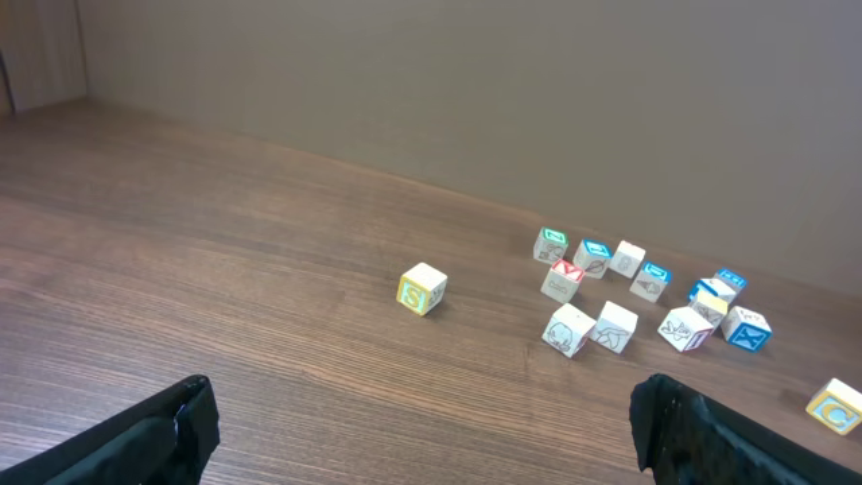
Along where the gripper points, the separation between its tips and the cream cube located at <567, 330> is 9 in.
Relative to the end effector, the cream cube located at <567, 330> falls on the right.
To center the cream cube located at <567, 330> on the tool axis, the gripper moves 5 in right and 6 in down.
